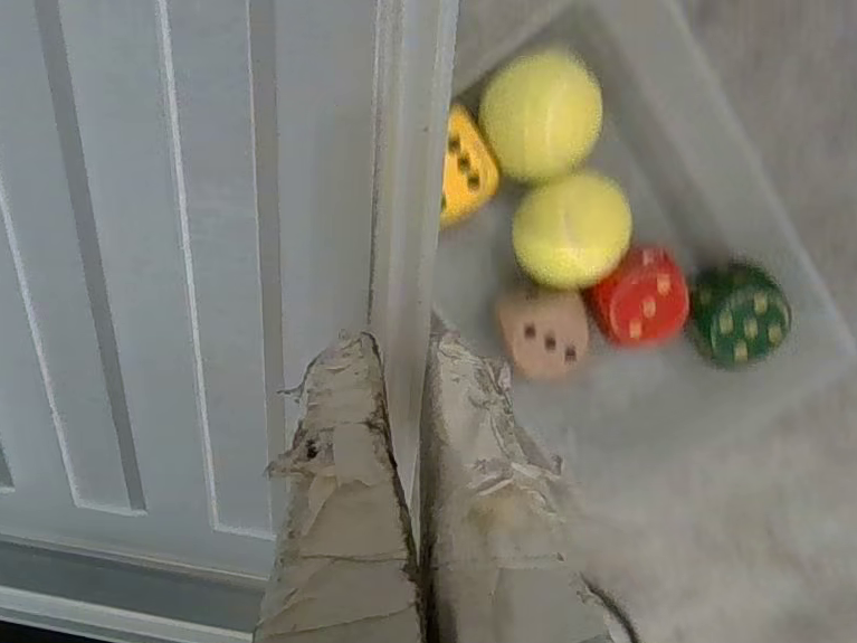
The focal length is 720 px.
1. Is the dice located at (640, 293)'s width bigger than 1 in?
Yes.
